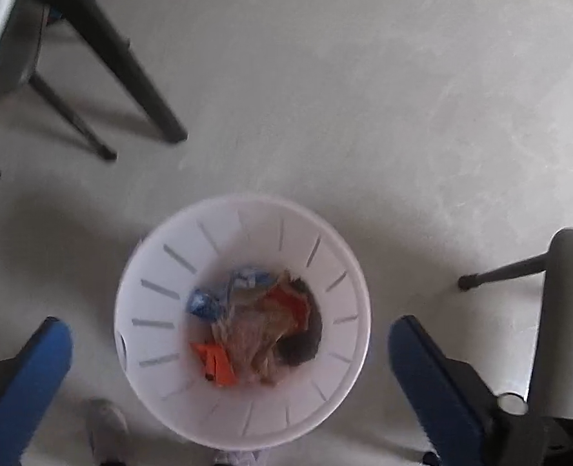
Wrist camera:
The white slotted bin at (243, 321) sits 0.534 m from the camera.
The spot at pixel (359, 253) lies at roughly 0.926 m from the camera.
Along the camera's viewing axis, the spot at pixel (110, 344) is 0.874 m out.
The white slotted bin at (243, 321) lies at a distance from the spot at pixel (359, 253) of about 0.459 m.
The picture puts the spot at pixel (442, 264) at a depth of 0.914 m.
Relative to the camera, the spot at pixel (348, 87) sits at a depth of 1.046 m.
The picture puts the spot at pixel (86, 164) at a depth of 1.006 m.
